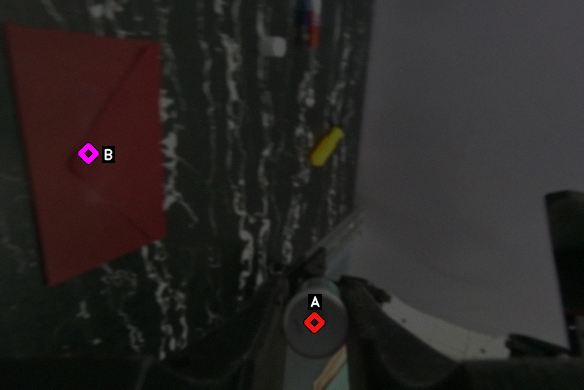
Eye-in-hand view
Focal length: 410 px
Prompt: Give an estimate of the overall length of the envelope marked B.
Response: roughly 16.3 cm

